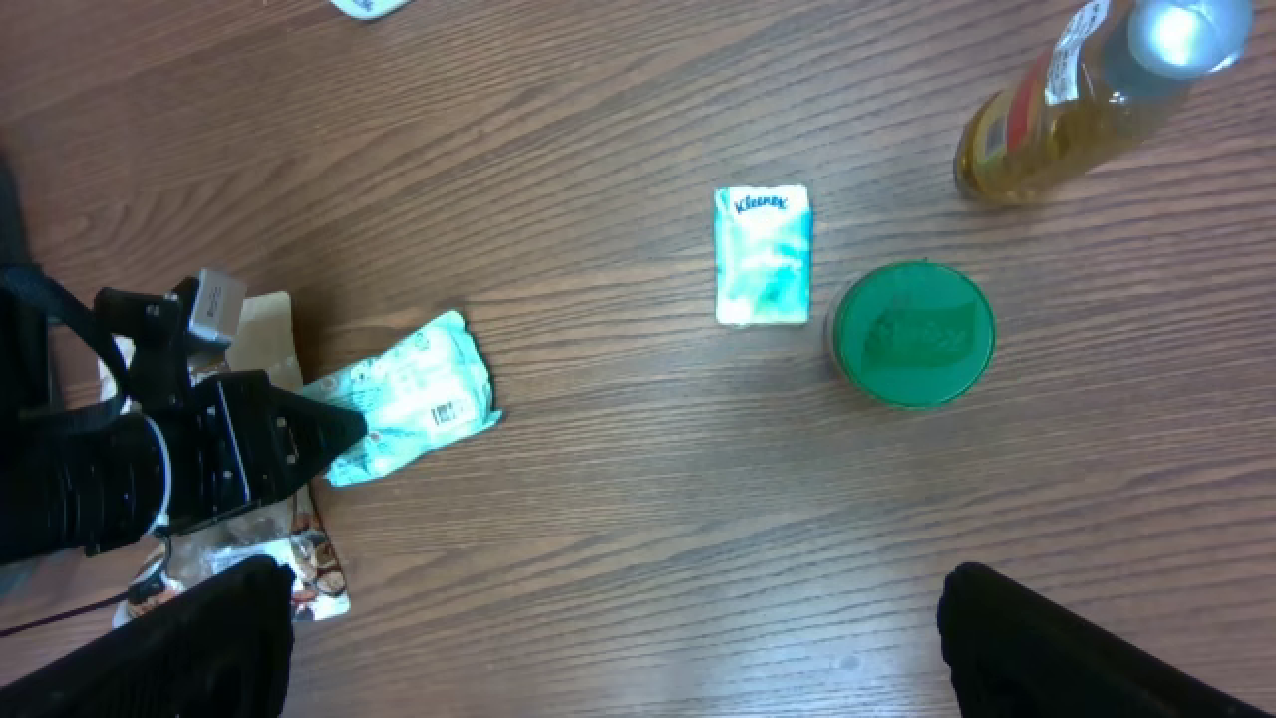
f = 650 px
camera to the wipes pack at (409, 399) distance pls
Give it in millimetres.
It's roughly 406 millimetres from the lens.
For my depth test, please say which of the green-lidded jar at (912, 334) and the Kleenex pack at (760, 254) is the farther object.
The Kleenex pack, it's more distant.
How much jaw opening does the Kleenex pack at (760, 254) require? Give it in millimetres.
I'd say 51 millimetres.
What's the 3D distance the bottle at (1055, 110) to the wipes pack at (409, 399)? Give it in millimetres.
Straight line: 361 millimetres.
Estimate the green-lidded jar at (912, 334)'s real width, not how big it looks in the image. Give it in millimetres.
Probably around 67 millimetres.
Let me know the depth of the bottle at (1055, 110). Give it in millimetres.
235 millimetres.
